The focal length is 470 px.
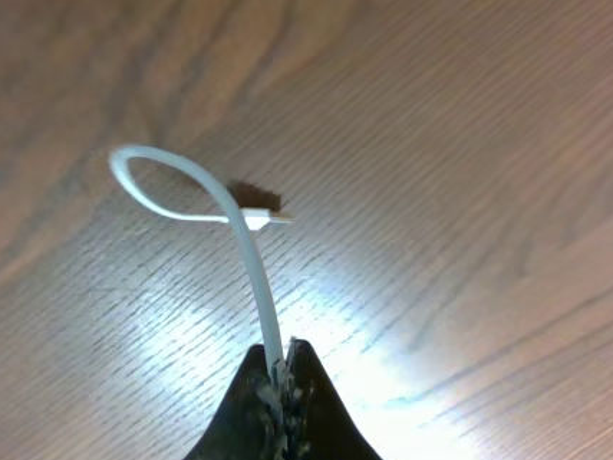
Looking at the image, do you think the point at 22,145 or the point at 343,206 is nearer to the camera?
the point at 22,145

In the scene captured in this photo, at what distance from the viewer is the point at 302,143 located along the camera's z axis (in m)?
0.225

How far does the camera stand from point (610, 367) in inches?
13.38

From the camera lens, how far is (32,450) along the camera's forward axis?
0.248 metres

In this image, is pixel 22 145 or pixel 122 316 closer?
pixel 22 145

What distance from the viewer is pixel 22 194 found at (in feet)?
0.656

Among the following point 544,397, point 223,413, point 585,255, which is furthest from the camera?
point 544,397

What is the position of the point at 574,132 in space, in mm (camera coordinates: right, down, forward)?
(145, -53, 263)

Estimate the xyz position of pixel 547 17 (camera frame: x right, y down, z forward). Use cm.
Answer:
(11.8, -10.4, 23.5)

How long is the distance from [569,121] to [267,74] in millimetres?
166

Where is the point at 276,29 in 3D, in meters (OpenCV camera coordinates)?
(-0.014, -0.089, 0.203)

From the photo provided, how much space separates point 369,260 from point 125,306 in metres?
0.131

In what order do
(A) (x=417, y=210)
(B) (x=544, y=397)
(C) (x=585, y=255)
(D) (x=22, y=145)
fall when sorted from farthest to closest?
(B) (x=544, y=397) → (C) (x=585, y=255) → (A) (x=417, y=210) → (D) (x=22, y=145)

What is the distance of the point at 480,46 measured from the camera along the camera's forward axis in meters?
0.231

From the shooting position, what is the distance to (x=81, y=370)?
0.238 meters

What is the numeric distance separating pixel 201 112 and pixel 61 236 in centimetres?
8.9

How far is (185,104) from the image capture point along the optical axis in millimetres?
205

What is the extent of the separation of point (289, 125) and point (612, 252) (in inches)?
8.72

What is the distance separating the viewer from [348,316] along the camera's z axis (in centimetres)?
26.8

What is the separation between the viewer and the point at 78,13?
0.593 ft

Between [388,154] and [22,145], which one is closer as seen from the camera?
[22,145]

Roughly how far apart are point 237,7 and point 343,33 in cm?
4.9

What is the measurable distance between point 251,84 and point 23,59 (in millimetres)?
96
